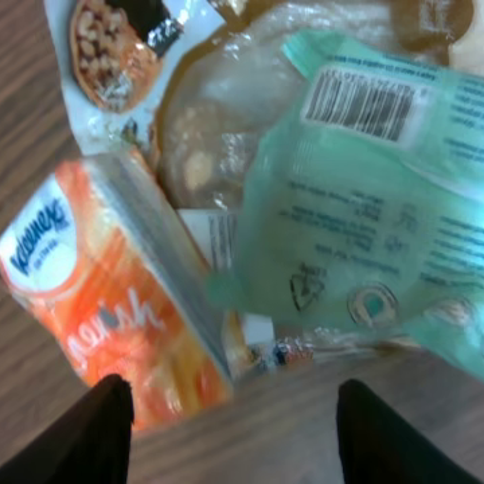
To get the barcode sliding away from the teal tissue pack @ (x=459, y=215), which side of it do I hit, right or left, camera view?
a. right
b. left
a. right
If I'm looking into the lens and want the barcode moved next to the orange Kleenex pack @ (x=101, y=264), do I move it to my right or left?
a. left
b. right
b. right
Quick one: tapping the orange Kleenex pack @ (x=101, y=264) to move it nearer the teal tissue pack @ (x=459, y=215). right or left side, as seen in the image?
a. right
b. left
b. left
